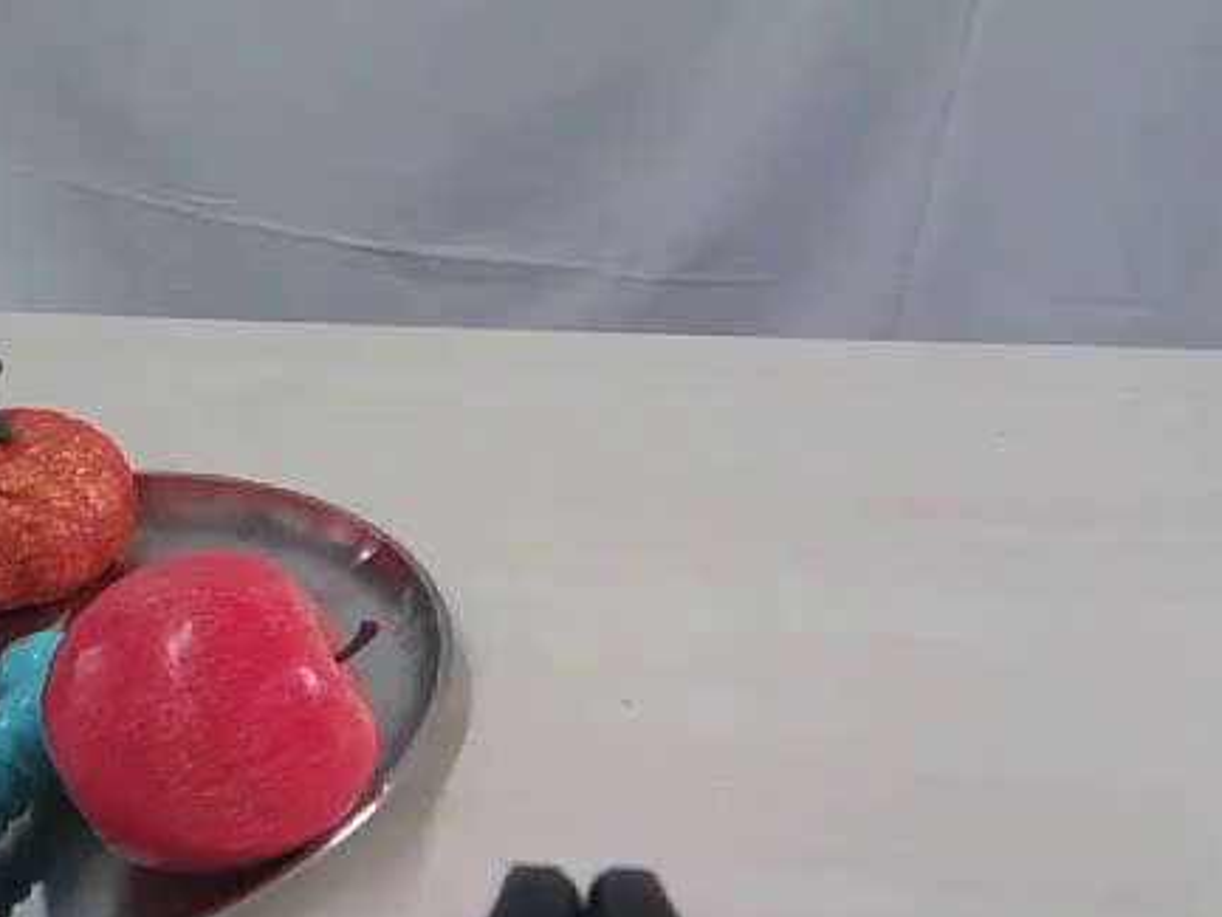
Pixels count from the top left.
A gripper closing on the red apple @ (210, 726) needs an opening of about 7.4 centimetres.
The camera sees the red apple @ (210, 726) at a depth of 33.7 centimetres.
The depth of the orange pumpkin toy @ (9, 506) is 46.2 centimetres.
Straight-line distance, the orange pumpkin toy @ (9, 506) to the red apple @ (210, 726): 17.0 centimetres.
